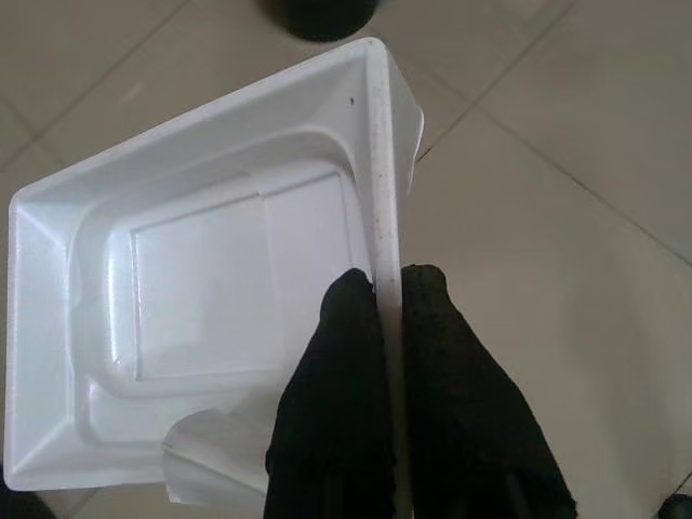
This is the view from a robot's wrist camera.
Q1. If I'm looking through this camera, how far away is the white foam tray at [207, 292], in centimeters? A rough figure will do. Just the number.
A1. 17

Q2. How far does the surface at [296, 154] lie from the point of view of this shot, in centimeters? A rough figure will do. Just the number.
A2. 15

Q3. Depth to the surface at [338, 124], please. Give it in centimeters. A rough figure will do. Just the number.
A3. 13

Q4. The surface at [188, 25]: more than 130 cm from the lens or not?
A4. no

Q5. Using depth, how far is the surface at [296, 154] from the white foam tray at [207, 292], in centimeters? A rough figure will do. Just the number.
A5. 7

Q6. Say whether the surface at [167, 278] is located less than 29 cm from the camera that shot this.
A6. yes

